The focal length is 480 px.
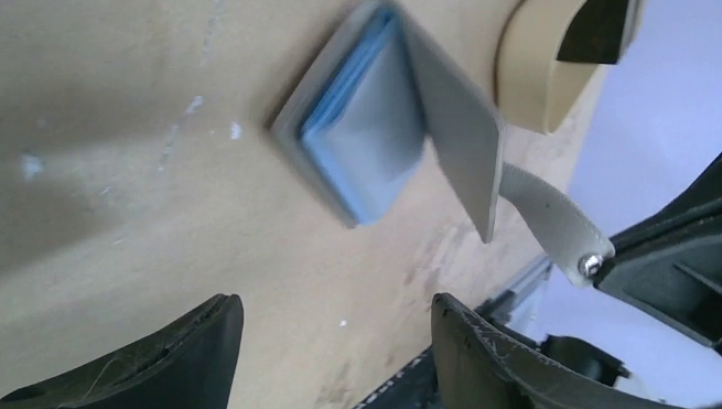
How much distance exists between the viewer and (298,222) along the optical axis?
233mm

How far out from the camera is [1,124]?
0.402ft

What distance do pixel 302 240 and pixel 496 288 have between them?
1.349 ft

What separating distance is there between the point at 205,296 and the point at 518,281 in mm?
550

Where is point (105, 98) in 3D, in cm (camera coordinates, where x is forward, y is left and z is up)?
(14.1, 7.6, 3.1)

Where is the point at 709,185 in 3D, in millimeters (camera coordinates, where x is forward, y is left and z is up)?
(203, -151, 8)

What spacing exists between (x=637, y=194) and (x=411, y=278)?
47.2 cm

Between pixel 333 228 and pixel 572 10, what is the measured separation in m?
0.22

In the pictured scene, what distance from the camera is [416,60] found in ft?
0.71

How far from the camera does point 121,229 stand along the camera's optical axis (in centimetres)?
15.9

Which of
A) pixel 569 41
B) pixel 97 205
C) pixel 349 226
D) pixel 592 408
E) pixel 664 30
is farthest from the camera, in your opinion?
pixel 664 30

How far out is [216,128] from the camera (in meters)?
0.18

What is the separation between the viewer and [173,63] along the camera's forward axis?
15.5 cm

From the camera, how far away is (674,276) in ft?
0.64

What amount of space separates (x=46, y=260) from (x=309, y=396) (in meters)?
0.20

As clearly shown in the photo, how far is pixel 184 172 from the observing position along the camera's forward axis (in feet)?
0.56

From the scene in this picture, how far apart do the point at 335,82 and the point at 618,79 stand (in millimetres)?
605

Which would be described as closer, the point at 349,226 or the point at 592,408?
the point at 592,408

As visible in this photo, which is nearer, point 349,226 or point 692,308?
point 692,308

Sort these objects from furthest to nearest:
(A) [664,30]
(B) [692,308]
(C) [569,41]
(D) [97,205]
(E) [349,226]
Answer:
(A) [664,30] → (C) [569,41] → (E) [349,226] → (B) [692,308] → (D) [97,205]

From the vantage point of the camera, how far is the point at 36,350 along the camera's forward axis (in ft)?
0.49

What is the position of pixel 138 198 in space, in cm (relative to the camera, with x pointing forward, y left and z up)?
(16.1, 7.6, 0.2)

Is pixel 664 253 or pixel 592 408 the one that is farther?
pixel 664 253
